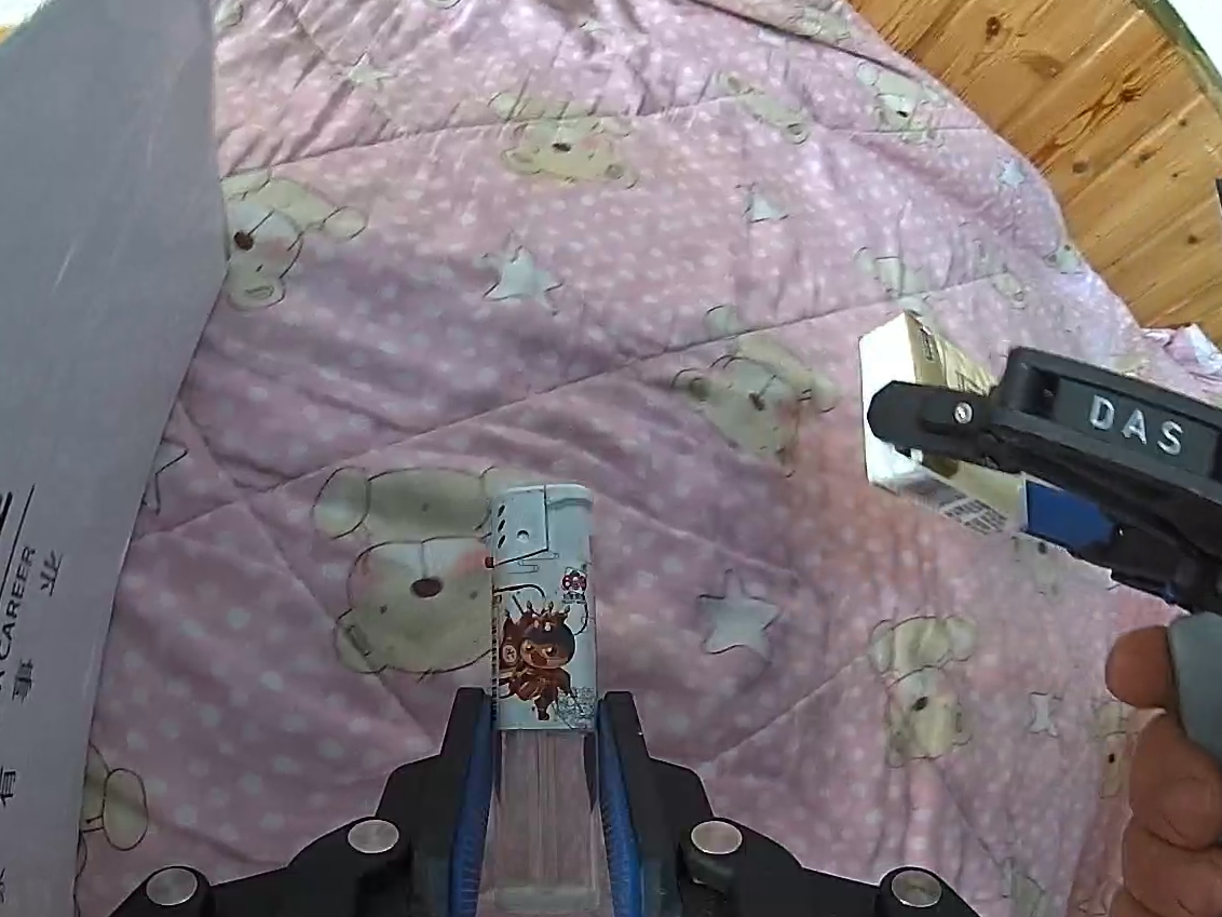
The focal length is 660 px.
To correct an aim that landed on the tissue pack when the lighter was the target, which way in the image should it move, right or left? Left
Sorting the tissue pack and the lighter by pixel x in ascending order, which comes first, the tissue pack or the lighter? The lighter
